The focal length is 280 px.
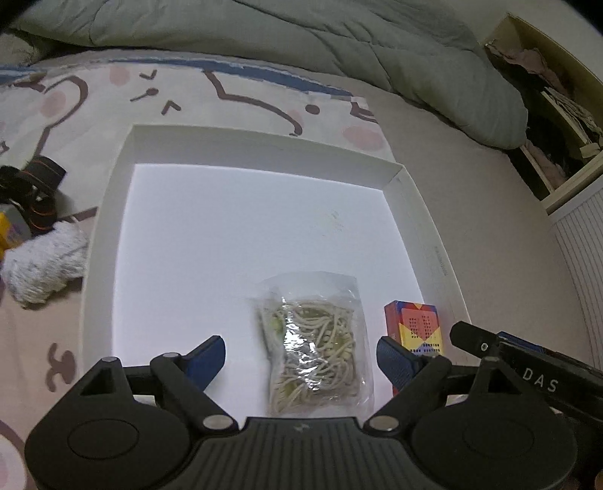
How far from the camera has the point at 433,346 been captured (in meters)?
0.25

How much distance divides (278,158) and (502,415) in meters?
0.29

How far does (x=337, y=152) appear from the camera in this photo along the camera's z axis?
0.950 ft

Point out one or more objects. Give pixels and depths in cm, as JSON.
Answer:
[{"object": "white shallow box", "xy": [124, 158], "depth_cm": 19.3}, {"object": "grey duvet", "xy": [301, 41], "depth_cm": 43.8}, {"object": "patterned mat", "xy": [225, 94], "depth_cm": 31.3}]

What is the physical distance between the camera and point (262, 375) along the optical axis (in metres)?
0.20

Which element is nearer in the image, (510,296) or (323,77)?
(510,296)

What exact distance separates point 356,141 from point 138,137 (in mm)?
301

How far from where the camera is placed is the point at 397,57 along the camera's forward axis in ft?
1.66

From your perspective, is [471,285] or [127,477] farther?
[471,285]

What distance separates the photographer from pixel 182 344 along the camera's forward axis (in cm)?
18.4

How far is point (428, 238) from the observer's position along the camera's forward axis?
0.29 meters

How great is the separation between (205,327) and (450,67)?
923 mm

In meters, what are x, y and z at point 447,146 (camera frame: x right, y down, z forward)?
(0.367, -0.322, 0.582)

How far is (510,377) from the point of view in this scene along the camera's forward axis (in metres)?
0.07

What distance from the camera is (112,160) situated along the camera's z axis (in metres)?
0.22

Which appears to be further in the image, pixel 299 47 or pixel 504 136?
pixel 504 136

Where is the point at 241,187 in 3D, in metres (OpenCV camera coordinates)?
(-0.059, -0.087, 0.266)

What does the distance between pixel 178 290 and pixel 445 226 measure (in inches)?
15.58
